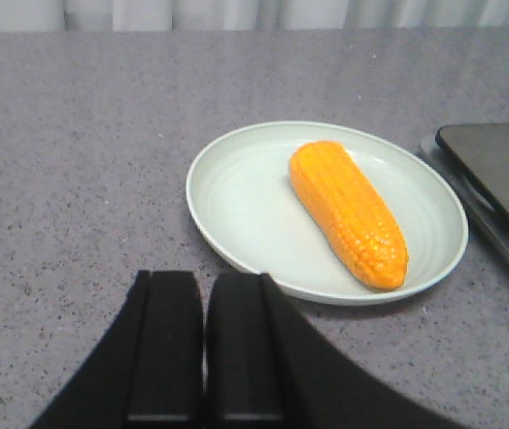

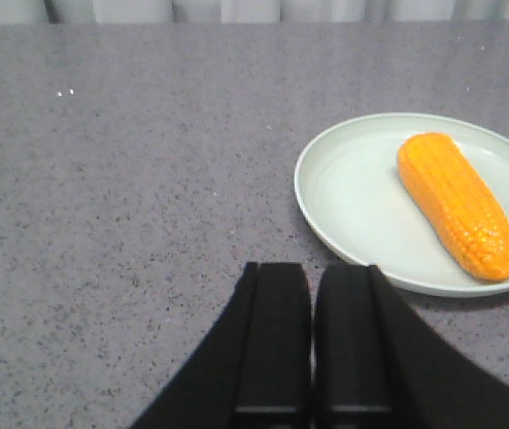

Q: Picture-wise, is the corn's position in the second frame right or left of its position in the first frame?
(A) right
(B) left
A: (A) right
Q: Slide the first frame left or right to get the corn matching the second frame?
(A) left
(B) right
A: (B) right
